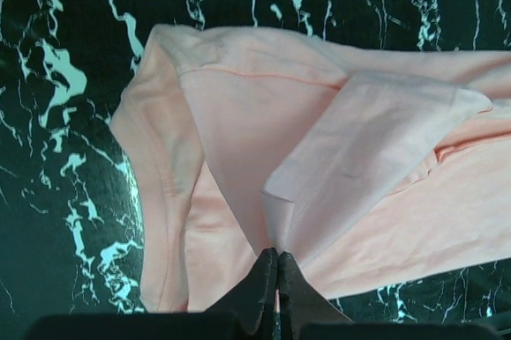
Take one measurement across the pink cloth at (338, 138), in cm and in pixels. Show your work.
True span ~ 22.3 cm
Edges: (338, 45), (338, 296)
Apparent span = 296 - 45 = 251 px
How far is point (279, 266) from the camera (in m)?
0.121
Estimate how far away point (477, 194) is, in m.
0.347
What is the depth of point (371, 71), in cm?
27.3
